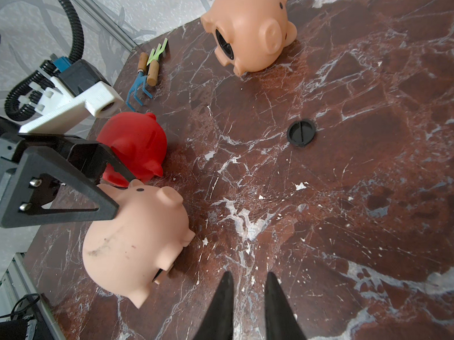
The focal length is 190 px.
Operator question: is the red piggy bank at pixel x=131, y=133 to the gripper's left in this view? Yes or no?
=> Yes
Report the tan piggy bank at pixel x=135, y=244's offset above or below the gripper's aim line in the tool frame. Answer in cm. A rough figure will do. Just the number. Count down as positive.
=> 6
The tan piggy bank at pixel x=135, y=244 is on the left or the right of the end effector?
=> left
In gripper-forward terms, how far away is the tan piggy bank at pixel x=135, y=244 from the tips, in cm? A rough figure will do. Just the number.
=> 8
